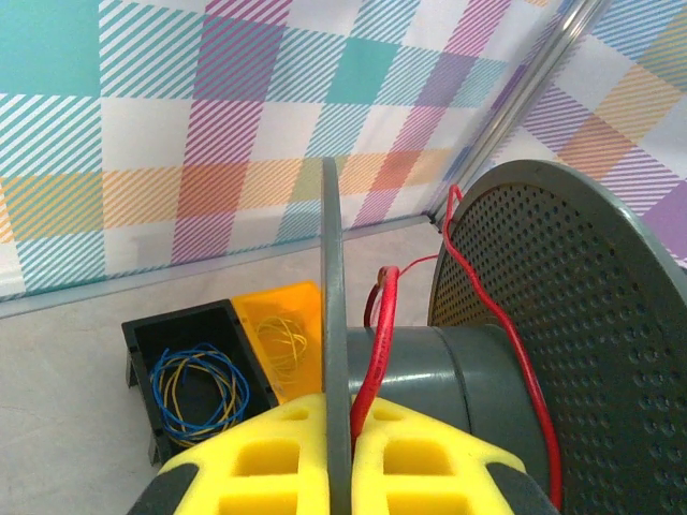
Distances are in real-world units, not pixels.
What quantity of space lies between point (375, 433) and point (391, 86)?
592mm

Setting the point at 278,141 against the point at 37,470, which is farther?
the point at 278,141

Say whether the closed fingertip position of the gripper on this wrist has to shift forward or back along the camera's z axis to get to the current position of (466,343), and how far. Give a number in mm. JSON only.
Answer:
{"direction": "forward", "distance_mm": 43}

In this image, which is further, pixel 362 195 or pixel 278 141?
pixel 362 195

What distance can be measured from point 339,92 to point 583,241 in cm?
49.6

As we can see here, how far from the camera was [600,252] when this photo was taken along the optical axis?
0.098 metres

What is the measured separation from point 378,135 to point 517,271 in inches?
22.20

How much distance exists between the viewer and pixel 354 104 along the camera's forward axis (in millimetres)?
581

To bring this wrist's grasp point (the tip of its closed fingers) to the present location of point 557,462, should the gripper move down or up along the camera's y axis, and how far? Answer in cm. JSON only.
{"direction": "down", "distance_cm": 2.0}

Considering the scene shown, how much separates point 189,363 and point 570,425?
1.519 feet

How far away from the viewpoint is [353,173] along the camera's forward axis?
2.302 feet

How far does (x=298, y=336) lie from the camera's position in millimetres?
565

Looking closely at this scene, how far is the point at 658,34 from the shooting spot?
62.0cm

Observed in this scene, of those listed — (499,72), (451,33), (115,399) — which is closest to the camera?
(115,399)

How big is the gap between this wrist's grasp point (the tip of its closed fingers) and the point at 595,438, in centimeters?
6.3

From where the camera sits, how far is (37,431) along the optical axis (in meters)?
0.413

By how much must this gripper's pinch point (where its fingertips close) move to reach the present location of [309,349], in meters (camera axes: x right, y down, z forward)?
(-0.039, 0.089, 0.485)

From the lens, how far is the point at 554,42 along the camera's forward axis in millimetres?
705

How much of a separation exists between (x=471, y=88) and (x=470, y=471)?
74.8cm

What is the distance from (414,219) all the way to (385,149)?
0.862 ft

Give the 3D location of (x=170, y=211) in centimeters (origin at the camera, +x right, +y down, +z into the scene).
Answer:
(-21.6, -6.1, 54.3)

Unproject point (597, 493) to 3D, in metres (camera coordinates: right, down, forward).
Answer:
(0.063, 0.057, 0.101)

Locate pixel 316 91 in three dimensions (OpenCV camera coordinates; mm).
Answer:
(-27, -210, 528)

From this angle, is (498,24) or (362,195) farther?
(362,195)

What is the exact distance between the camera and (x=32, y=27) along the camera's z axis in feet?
1.063

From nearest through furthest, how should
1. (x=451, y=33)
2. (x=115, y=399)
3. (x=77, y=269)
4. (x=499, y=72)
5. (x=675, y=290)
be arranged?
(x=675, y=290)
(x=115, y=399)
(x=77, y=269)
(x=451, y=33)
(x=499, y=72)

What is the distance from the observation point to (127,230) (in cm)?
52.8
